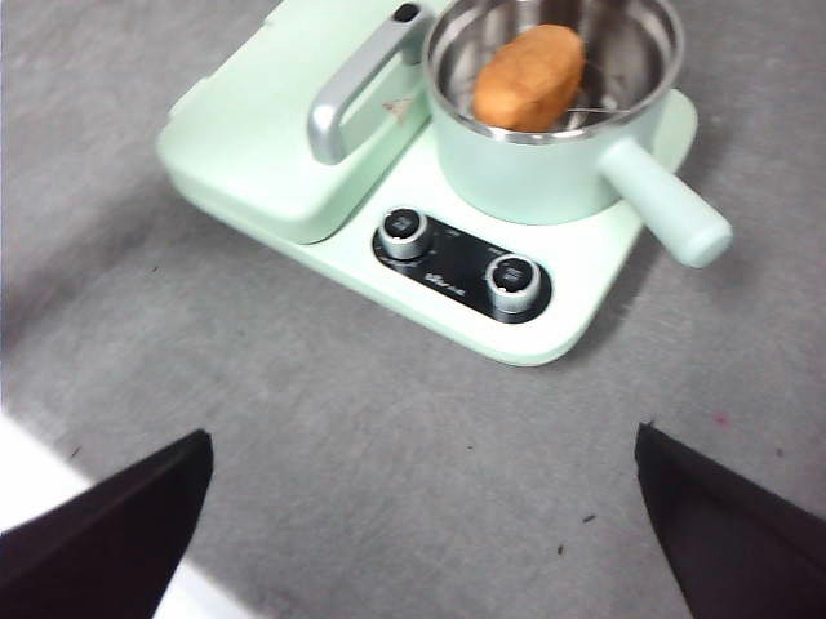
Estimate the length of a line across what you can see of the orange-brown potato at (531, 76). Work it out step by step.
Physical size ≈ 6.4 cm
Opposite edges: (483, 67), (579, 86)
Size in pixels = √((579 − 483)² + (86 − 67)²) = 98 px
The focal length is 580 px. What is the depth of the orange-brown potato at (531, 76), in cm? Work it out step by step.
Distance from the camera = focal length × physical size ÷ size in pixels = 580 × 6.4 ÷ 98 = 37.9 cm
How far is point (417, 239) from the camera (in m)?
0.386
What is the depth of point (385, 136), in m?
0.423
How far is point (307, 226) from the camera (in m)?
0.401
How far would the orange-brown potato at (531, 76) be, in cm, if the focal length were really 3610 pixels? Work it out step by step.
Distance from the camera = focal length × physical size ÷ size in pixels = 3610 × 6.4 ÷ 98 = 235.8 cm
